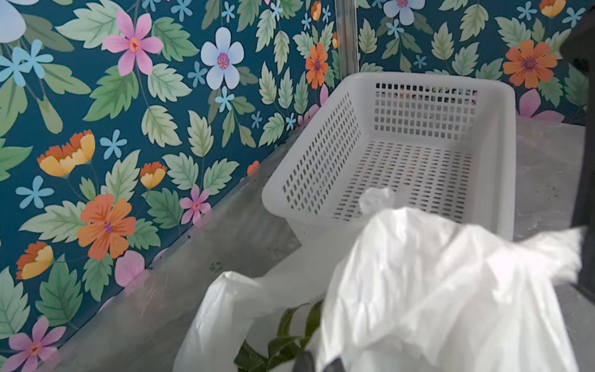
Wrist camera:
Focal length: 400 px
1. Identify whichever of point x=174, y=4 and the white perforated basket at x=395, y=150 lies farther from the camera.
the white perforated basket at x=395, y=150
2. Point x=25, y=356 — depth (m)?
0.477 metres
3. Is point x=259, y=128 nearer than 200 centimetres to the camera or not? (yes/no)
yes
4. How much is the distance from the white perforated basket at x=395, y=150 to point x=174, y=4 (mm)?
406 millimetres
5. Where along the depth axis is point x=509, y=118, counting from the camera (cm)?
51.4 centimetres
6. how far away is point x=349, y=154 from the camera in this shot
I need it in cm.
66.7 centimetres
